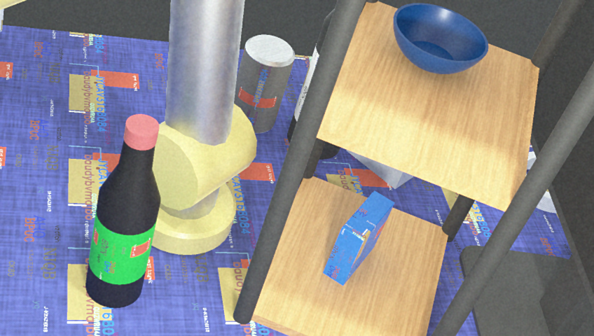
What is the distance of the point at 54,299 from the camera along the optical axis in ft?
2.965

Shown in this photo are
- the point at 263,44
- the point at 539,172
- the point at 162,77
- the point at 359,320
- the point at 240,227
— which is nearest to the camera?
the point at 539,172

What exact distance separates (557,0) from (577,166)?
2572 millimetres

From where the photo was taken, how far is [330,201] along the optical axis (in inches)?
43.38

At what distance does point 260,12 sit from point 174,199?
1.927m

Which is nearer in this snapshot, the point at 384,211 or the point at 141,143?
the point at 141,143

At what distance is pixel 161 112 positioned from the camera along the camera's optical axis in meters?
1.162

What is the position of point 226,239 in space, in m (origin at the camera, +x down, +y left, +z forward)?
(0.085, 0.083, 1.026)

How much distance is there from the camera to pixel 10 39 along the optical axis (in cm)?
119.3

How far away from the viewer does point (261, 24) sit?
2.747 m

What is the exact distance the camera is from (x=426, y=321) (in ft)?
3.267

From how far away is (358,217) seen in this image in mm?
974

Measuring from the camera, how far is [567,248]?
1171mm

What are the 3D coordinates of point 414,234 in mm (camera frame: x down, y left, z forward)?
(83, -148, 1097)

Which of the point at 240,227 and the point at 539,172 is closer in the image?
the point at 539,172

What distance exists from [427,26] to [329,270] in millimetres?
298

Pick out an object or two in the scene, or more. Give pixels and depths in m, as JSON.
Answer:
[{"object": "box", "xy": [358, 237], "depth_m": 0.952}, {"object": "bowl", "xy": [438, 38], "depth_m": 0.910}]

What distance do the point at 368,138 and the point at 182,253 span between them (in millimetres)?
313
